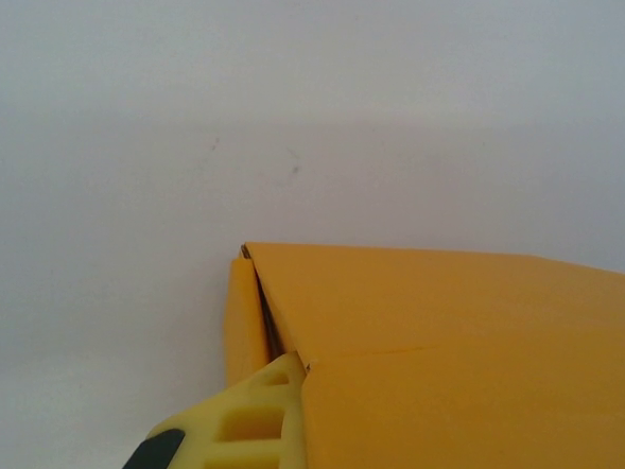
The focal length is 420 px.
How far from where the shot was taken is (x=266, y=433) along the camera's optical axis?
0.073m

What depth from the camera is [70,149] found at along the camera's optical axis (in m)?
0.168

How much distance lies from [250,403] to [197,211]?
118mm

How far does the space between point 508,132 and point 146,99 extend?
0.647 ft

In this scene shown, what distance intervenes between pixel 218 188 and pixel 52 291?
7.4cm

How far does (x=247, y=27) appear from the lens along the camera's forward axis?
8.11 inches

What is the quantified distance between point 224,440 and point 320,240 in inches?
5.06

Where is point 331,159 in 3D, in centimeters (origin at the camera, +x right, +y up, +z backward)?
(0.9, 3.6, -20.2)

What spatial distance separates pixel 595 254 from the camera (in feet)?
0.779

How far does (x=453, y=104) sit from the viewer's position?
9.18 inches

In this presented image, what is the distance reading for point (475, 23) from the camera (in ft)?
0.837

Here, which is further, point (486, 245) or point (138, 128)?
point (486, 245)

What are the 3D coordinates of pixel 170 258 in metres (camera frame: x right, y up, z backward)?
(-0.057, -0.010, -0.169)

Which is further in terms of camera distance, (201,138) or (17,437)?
(201,138)

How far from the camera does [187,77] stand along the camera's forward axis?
19.0 centimetres

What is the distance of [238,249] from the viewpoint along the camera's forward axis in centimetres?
17.8

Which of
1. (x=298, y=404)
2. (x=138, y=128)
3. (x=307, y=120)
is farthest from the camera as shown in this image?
(x=307, y=120)
